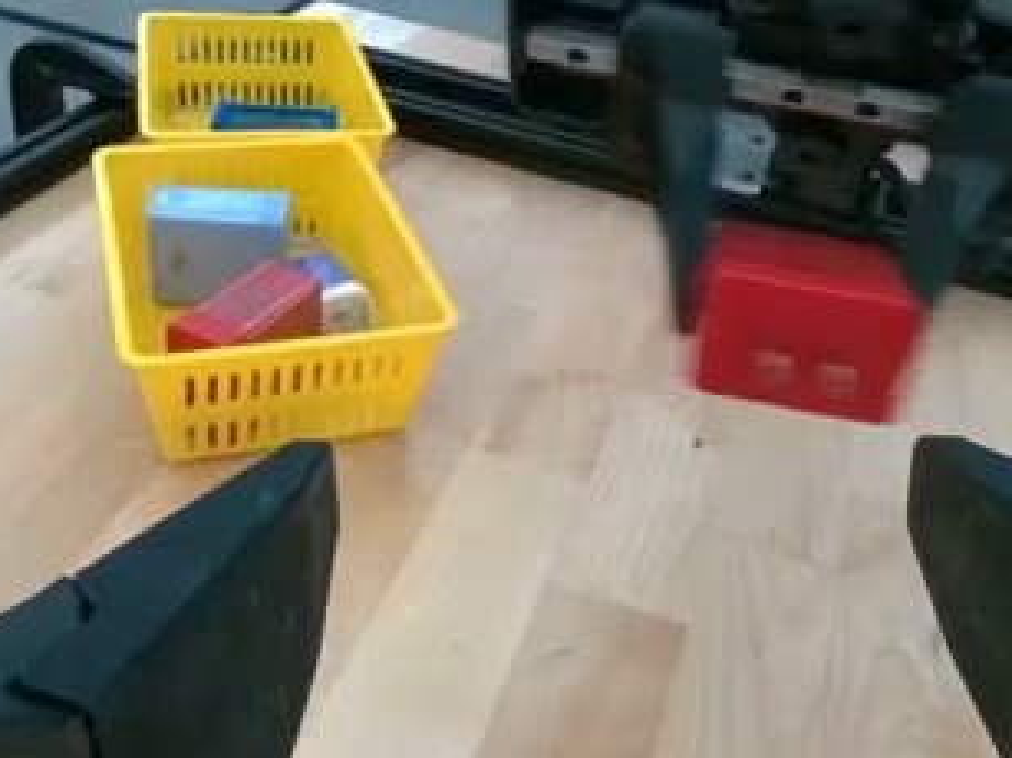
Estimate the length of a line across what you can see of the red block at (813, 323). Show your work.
Real size ≈ 4.3 cm
Edges: (704, 303), (914, 342)
Size in the image = √((914 - 704)² + (342 - 303)²) = 214 px
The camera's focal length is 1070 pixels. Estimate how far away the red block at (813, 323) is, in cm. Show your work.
Depth = focal length · real size / size in the image = 1070 · 4.3 / 214 = 21.5 cm
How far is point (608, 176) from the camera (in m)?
0.591
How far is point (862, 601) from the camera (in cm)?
36.3
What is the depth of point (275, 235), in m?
0.440
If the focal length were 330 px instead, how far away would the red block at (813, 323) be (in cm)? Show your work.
Depth = focal length · real size / size in the image = 330 · 4.3 / 214 = 6.6 cm
